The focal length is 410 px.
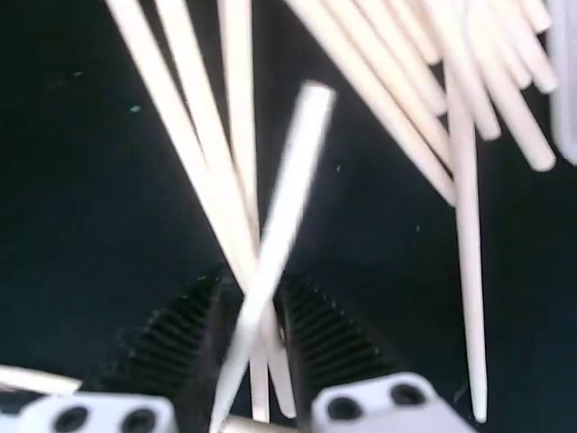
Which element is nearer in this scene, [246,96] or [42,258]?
[246,96]

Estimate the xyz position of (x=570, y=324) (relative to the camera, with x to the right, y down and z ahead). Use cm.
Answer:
(10.4, 4.1, 14.9)

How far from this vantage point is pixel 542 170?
0.123m

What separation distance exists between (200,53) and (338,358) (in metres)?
0.079

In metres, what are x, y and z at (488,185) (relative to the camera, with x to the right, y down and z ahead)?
(0.062, -0.008, 0.124)

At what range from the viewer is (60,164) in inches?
4.53

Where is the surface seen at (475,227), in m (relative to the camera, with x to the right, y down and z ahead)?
(0.060, 0.005, 0.129)

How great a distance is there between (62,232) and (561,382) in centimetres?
19.1

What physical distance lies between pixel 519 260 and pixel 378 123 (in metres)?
0.069

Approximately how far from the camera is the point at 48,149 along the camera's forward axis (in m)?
0.113

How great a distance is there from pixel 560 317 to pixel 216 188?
13.1 centimetres

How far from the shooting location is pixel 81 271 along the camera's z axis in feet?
0.424

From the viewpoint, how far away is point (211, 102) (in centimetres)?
10.4

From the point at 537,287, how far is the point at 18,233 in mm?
169

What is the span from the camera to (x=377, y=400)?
0.244 ft

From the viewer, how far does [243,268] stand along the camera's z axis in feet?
0.398

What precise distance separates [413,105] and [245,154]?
0.048 meters

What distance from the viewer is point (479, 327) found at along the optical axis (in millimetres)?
146

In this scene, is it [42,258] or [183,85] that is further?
[42,258]

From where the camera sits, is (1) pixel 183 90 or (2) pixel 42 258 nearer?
(1) pixel 183 90

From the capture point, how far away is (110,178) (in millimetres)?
117
